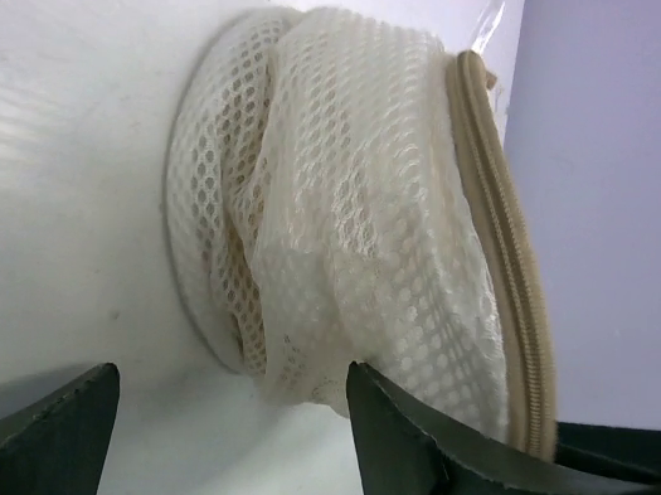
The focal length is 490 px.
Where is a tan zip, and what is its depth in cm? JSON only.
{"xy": [489, 188], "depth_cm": 11.1}
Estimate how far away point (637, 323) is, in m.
0.650
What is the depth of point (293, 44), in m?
0.150
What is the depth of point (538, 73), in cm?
72.0
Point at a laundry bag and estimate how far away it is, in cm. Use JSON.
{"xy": [346, 219], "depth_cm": 12.6}
